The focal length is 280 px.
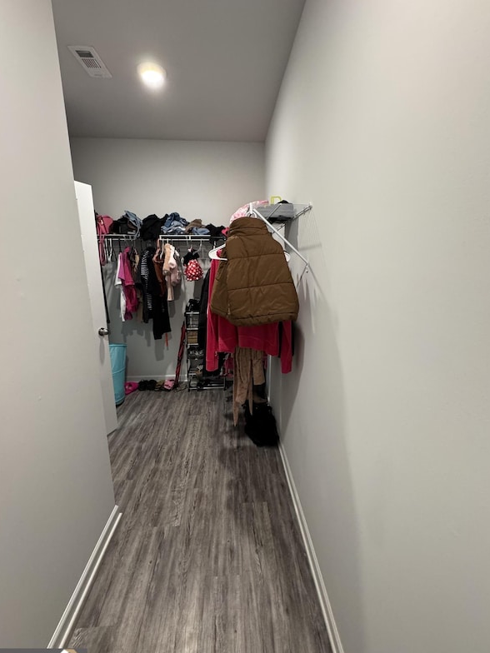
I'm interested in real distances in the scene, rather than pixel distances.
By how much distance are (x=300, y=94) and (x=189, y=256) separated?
2.11 m

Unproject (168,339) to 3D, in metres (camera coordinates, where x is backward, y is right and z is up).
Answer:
(-3.78, -1.02, -0.17)

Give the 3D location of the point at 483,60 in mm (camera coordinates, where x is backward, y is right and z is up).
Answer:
(-459, 389, 433)

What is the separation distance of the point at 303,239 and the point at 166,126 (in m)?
2.45

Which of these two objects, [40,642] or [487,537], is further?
[40,642]

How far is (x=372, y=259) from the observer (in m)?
0.83

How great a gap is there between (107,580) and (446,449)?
5.57 ft

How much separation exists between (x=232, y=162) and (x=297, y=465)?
11.2ft

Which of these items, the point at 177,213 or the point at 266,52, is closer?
the point at 266,52

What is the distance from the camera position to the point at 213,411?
121 inches

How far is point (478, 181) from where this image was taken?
47 centimetres

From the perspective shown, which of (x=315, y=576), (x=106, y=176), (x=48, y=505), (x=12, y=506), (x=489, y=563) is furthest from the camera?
(x=106, y=176)

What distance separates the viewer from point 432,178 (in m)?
0.58

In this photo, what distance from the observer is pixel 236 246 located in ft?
4.68

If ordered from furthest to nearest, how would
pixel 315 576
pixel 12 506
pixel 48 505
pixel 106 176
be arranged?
pixel 106 176
pixel 315 576
pixel 48 505
pixel 12 506

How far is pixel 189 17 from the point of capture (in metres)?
1.67

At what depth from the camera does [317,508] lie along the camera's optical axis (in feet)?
4.48

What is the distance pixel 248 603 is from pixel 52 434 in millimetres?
1157

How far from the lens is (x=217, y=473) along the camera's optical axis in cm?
211

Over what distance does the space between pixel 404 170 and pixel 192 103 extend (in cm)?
267

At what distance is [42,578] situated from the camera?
1056mm

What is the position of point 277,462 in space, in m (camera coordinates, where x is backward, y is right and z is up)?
(-2.22, 0.25, -1.08)

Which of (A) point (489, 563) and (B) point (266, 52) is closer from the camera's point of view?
(A) point (489, 563)
